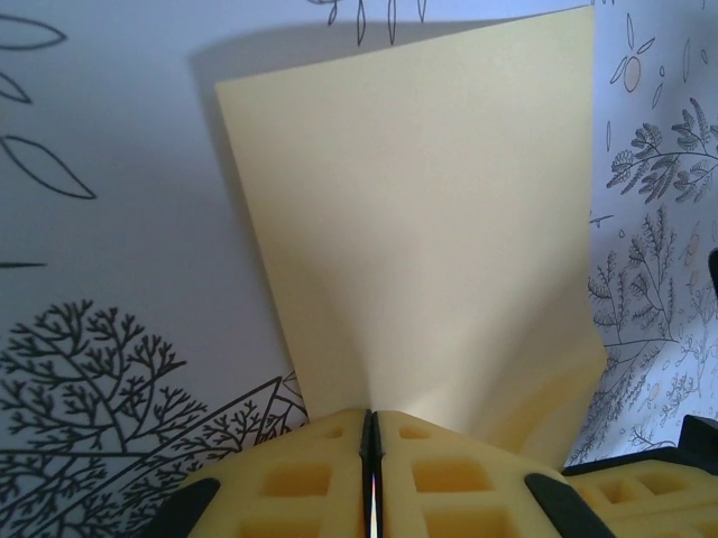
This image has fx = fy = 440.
Depth comparison of pixel [175, 480] and pixel [588, 36]: the farther is pixel [588, 36].
The z-distance from the camera to pixel [587, 452] is 6.8 inches.
The nearer to the camera, of pixel [19, 235] and the paper seen at [426, 214], is pixel [19, 235].
The distance between the lens and pixel [609, 418] is 7.0 inches.
The camera's distance to pixel [313, 160] comes out to 2.8 inches.
The distance separating pixel [587, 452] and the paper seen at [426, 214] is roughly 5.5 inches.
The photo places pixel [402, 262] at a depth of 3.5 inches.
